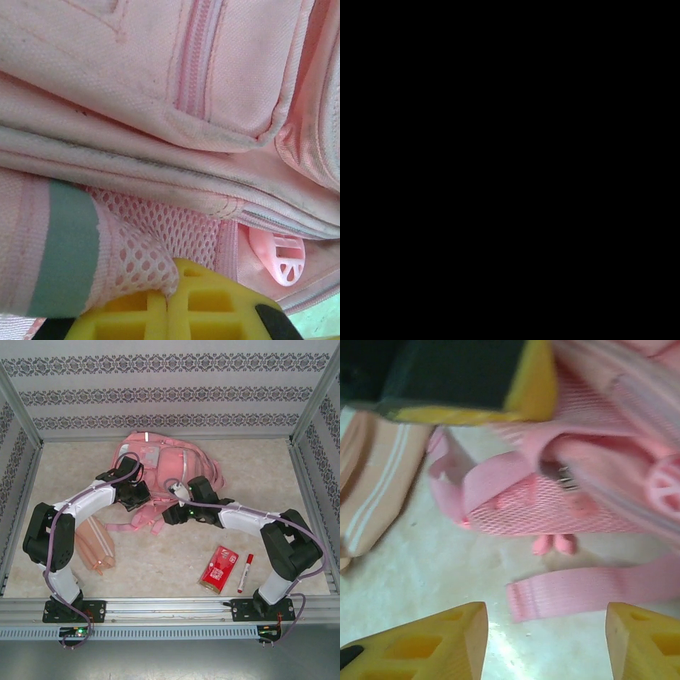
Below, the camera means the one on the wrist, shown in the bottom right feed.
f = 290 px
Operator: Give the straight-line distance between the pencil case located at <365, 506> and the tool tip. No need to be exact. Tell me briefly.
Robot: 25 cm in a straight line.
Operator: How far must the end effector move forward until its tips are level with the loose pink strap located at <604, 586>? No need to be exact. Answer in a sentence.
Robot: I'd say 7 cm.
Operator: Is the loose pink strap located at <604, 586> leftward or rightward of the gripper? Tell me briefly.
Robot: Right!
